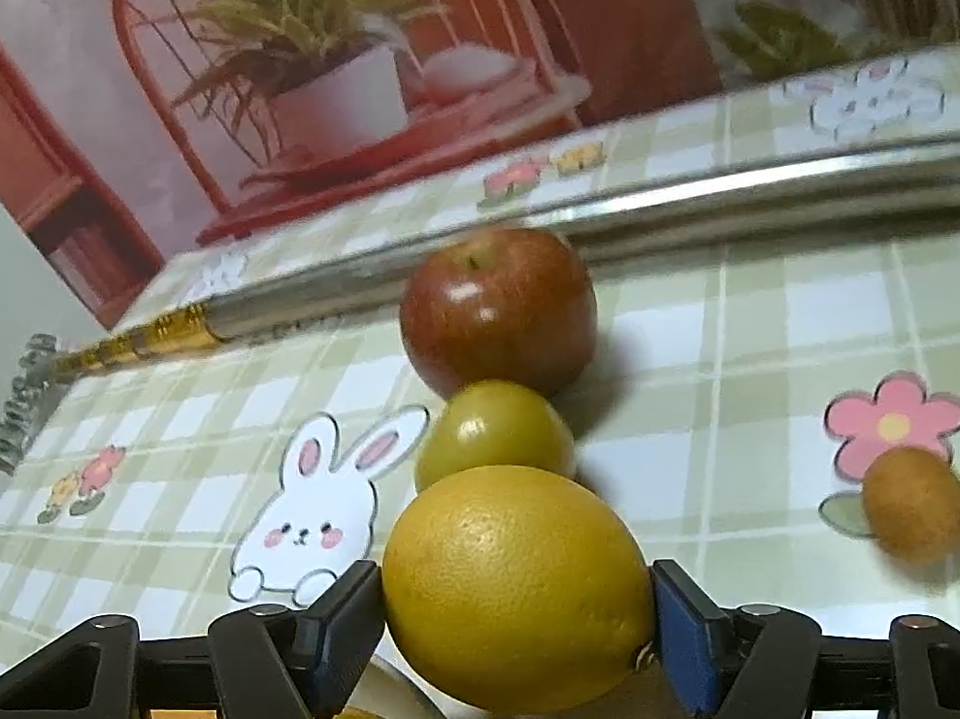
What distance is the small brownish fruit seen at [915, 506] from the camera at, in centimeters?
~14.7 centimeters
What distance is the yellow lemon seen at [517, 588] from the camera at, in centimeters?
~11.8 centimeters
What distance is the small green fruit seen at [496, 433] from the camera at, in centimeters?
~19.8 centimeters
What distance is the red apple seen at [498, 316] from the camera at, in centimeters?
~22.5 centimeters
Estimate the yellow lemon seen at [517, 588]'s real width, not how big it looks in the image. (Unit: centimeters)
~4.8 centimeters
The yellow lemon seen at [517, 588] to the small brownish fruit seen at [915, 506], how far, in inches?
~3.7 inches
